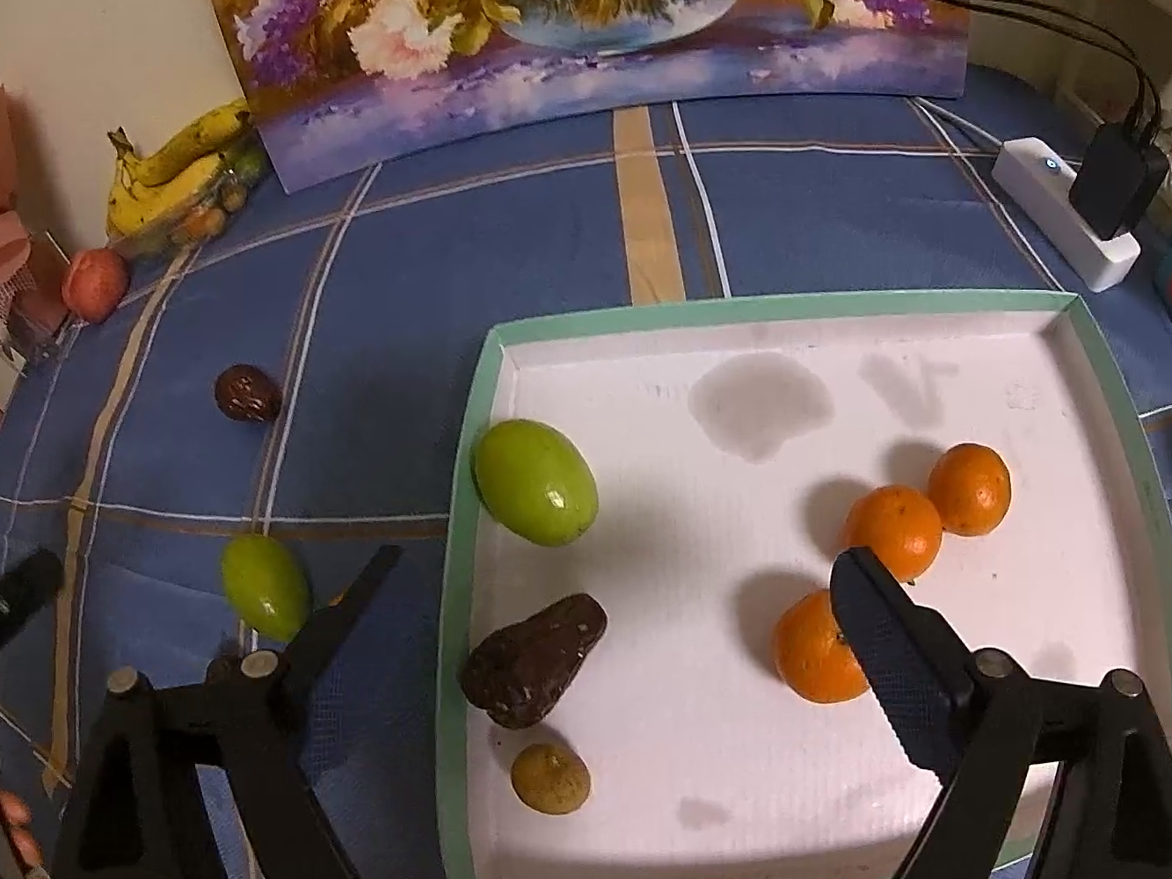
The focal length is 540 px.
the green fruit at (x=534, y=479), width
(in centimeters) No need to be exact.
5cm
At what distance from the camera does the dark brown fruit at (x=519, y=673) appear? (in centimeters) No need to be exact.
15cm
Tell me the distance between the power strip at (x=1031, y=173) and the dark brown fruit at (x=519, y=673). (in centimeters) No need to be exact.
38cm
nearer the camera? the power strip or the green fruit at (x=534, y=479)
The green fruit
